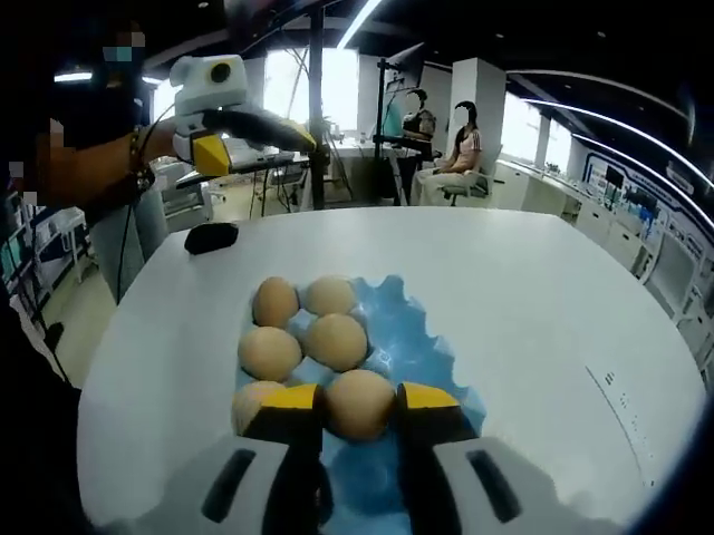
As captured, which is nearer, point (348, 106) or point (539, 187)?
point (539, 187)

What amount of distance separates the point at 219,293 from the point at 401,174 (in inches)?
77.07

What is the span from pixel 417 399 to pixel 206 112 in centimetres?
28.1

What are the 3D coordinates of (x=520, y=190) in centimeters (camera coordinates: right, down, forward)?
(192.4, -100.3, 221.0)

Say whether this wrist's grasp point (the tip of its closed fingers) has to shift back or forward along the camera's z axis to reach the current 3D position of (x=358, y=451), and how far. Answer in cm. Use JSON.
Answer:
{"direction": "back", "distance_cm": 2.9}

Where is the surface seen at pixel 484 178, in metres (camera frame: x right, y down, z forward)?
(1.048, -0.797, 1.662)

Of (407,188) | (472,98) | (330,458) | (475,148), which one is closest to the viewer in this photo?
(330,458)

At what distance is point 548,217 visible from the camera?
57.7cm

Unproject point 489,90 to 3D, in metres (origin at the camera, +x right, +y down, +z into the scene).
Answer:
(2.183, -3.100, 2.601)

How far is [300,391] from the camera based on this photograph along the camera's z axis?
96mm

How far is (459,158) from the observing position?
169.6 centimetres

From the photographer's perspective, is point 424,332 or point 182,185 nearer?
point 424,332

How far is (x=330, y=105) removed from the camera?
3272mm

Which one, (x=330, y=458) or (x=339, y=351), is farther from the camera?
(x=339, y=351)

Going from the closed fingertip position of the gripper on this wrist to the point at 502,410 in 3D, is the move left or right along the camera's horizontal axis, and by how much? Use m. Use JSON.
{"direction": "right", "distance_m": 0.102}

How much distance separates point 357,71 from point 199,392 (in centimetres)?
463.3

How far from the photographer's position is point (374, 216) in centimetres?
43.2

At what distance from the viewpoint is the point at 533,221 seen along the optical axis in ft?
1.69

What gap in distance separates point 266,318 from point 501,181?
3.31 m

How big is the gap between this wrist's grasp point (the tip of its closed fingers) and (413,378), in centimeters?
3.3

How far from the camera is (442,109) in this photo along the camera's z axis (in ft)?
11.74

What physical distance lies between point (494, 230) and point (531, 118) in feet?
20.62

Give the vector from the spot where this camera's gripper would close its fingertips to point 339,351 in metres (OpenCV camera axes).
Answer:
(-0.024, -0.009, 0.007)

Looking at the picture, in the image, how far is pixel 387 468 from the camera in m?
0.09

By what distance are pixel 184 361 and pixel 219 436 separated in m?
0.08

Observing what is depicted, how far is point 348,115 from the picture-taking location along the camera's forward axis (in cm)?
345.6

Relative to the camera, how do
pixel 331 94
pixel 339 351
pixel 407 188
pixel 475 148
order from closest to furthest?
1. pixel 339 351
2. pixel 475 148
3. pixel 407 188
4. pixel 331 94
